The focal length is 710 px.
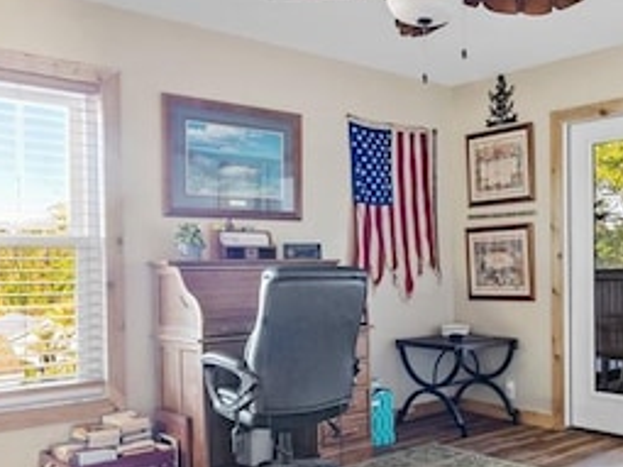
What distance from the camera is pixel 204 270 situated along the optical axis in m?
4.05

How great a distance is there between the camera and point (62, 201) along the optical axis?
4115 millimetres

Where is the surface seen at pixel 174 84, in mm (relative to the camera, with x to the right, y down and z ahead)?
(-722, -838, 4381)

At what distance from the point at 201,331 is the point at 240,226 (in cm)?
94

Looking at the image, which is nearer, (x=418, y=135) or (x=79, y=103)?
(x=79, y=103)

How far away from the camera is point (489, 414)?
5.09 meters

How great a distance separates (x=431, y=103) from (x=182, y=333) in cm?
264

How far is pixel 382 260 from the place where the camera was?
509 cm

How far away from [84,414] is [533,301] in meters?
2.86

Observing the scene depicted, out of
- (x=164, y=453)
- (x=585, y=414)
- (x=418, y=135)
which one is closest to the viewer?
(x=164, y=453)

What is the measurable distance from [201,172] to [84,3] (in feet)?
3.38

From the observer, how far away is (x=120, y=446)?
12.2ft

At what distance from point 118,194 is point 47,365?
0.95 m

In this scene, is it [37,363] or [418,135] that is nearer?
[37,363]

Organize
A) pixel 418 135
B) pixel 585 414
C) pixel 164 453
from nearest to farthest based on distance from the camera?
pixel 164 453 → pixel 585 414 → pixel 418 135

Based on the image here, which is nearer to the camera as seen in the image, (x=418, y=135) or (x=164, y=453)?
(x=164, y=453)

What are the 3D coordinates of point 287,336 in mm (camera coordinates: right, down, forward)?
(-87, 474, 3352)

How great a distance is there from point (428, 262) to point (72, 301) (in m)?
2.44

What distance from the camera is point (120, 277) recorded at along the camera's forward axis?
13.7ft

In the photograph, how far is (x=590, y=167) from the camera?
14.8 ft

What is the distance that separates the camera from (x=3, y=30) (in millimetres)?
3920

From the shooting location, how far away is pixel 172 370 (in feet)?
13.4

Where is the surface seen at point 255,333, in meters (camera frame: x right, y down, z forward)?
(-0.23, 0.46, 3.37)
